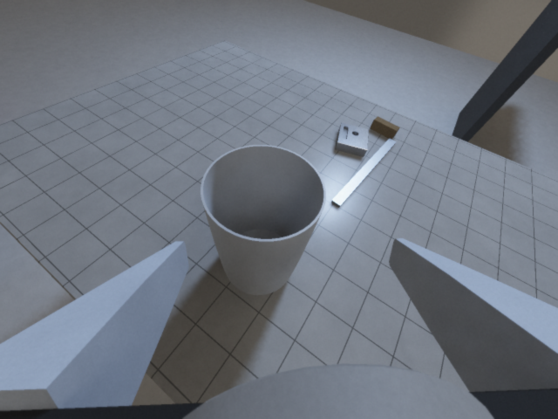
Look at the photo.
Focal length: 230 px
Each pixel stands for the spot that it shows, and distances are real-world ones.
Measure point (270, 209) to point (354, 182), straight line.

About 19.6 cm.

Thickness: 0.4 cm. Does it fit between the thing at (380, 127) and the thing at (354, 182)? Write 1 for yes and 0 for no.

1

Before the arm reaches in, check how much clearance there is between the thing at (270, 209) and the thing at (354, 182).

About 11.2 cm.

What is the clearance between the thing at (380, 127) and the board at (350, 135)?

About 3.7 cm.

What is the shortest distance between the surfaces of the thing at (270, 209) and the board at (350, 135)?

About 24.0 cm.

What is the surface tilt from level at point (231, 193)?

About 89°.

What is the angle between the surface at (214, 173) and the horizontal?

About 89°.

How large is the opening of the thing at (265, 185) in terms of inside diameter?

About 10.2 cm.

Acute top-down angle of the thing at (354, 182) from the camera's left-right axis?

About 50°.

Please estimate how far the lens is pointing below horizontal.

About 55°.

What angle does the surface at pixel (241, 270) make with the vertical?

About 1°.

